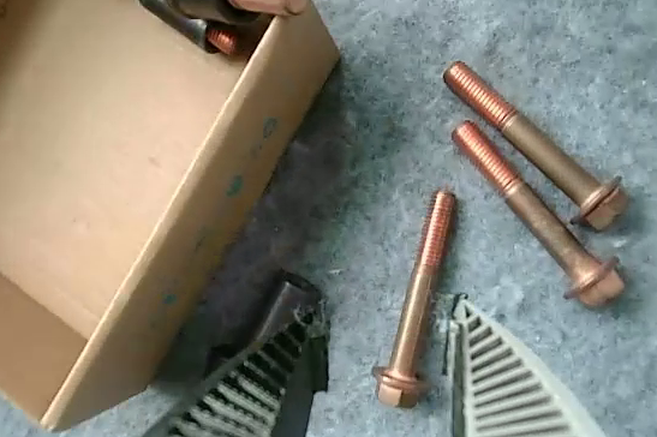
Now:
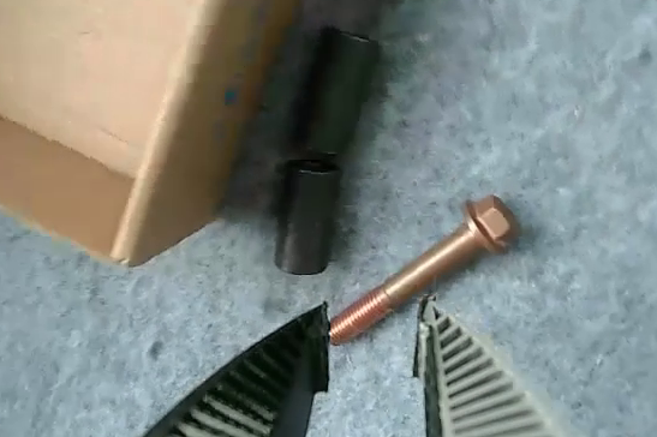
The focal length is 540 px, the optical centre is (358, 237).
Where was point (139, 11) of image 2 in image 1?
[128, 213]
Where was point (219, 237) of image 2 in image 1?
[148, 404]
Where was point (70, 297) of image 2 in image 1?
[9, 433]
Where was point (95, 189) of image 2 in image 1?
[52, 349]
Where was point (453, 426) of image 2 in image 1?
on the gripper
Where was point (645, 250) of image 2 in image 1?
out of view
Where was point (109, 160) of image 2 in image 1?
[74, 322]
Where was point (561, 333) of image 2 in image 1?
out of view
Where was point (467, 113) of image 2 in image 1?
[366, 336]
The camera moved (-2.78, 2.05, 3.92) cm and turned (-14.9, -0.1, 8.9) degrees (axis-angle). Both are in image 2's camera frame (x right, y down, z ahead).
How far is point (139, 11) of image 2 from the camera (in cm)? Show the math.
Match in image 1: (128, 213)
Lens distortion: small
Without the rotation = (128, 213) rotated by (14.9, 0.1, -8.9) degrees = (108, 106)
Disparity in y = 106 - 11 = 95 px
Pixels from centre = 106 - 237 = -131 px
Depth = (focal length * move down - pixels from centre * move ahead) / disparity = (540 * 2.05 - (-131) * 3.92) / 95 = (1107 - (-513.52)) / 95 = 1620.52 / 95 = 17.1 cm
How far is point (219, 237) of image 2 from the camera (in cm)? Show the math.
Match in image 1: (148, 404)
Lens distortion: small
Without the rotation = (148, 404) rotated by (14.9, 0.1, -8.9) degrees = (176, 287)
Disparity in y = 287 - 237 = 50 px
Pixels from centre = 287 - 237 = 50 px
Depth = (focal length * move down - pixels from centre * move ahead) / disparity = (540 * 2.05 - 50 * 3.92) / 50 = (1107 - 196) / 50 = 911 / 50 = 18.2 cm
